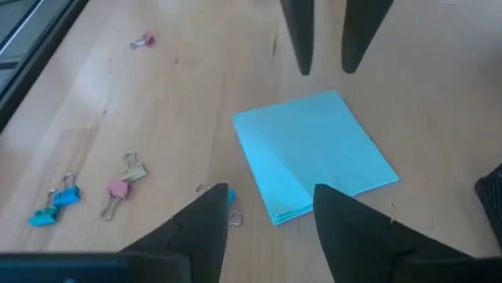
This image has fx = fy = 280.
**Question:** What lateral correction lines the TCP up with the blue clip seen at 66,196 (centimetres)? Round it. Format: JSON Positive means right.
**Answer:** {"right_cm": -12}

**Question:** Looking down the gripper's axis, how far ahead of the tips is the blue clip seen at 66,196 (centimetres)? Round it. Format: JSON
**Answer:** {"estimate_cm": 6}

